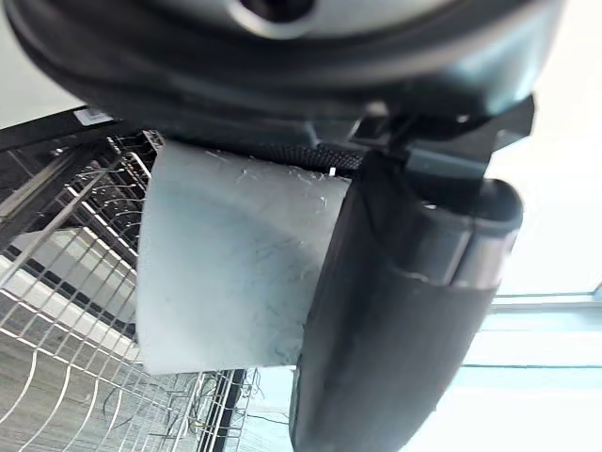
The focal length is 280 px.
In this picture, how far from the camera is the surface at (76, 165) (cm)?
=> About 34.8 centimeters.
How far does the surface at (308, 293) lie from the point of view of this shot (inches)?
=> 3.4 inches or so.
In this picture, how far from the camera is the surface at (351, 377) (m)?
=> It's roughly 0.068 meters from the lens.
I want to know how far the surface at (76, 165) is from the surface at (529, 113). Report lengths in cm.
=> Roughly 44.7 centimeters.
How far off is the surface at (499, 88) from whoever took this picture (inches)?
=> It's about 2.0 inches away.
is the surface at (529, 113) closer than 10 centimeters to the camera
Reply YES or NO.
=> YES
